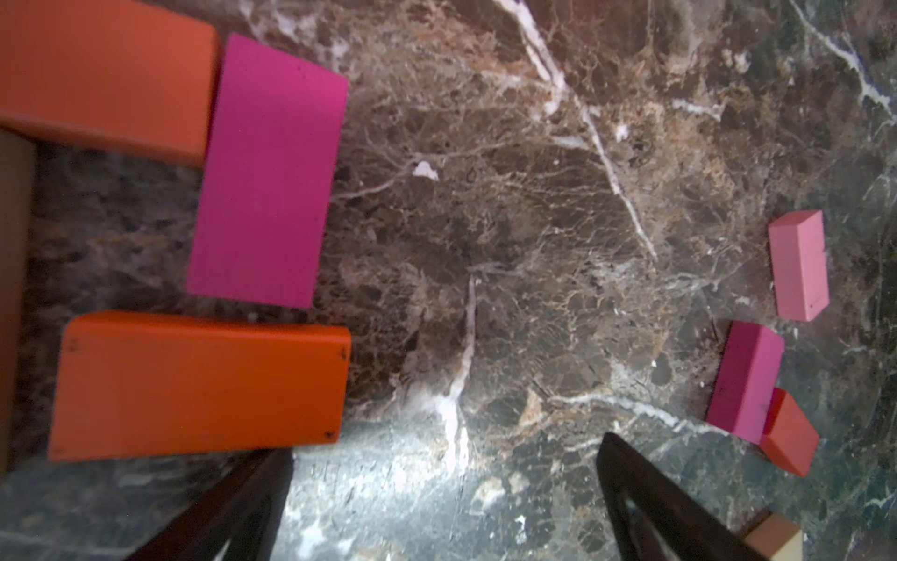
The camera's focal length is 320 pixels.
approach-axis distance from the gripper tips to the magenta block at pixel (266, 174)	1.9 cm
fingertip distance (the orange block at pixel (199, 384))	6.6 cm
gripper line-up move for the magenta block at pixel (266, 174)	4.4 cm to the left, 7.3 cm up
